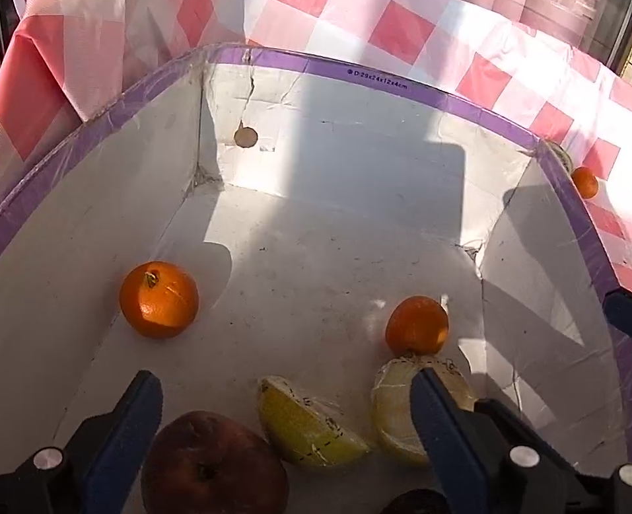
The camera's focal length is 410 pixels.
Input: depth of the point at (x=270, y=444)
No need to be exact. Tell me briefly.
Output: Close to 166 mm.
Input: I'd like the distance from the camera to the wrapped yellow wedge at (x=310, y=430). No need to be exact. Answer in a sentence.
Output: Its depth is about 154 mm.
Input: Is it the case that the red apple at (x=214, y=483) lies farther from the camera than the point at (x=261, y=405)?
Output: no
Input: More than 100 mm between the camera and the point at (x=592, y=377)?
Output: yes
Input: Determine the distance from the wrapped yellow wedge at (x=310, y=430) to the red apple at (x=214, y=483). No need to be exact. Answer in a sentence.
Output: It's about 44 mm.
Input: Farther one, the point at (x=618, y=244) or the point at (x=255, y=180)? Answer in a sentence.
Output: The point at (x=618, y=244) sits farther back.
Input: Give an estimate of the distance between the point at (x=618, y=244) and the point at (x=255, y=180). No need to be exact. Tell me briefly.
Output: Looks like 432 mm.
